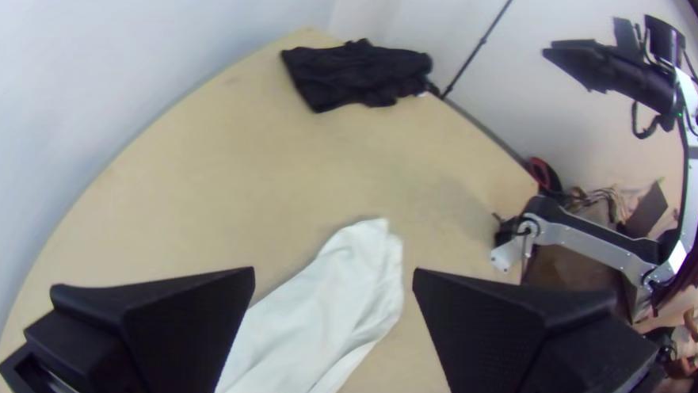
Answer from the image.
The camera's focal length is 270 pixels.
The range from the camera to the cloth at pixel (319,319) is 33.5 centimetres.
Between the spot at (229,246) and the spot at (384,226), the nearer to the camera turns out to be the spot at (229,246).
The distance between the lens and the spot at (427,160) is 51.7 centimetres.
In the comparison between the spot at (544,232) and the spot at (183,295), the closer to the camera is the spot at (183,295).
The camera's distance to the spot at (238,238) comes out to 35.5 centimetres.
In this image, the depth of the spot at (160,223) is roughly 32.8 centimetres.
